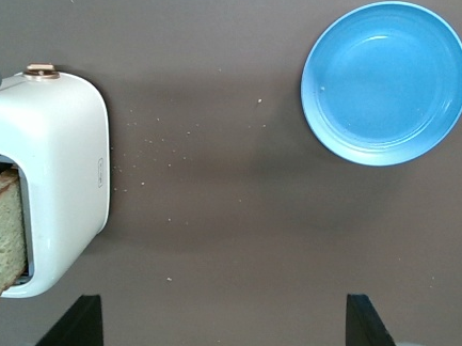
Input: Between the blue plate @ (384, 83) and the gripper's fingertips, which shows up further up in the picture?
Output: In the picture, the blue plate @ (384, 83) appears further up.
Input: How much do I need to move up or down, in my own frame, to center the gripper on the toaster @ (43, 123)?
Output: 6.4 centimetres up.
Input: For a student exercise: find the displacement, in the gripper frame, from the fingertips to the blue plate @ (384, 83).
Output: The fingertips need to go 17.4 centimetres right, 10.9 centimetres up and 35.8 centimetres forward.
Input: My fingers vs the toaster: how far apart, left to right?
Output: Approximately 19.2 centimetres left.
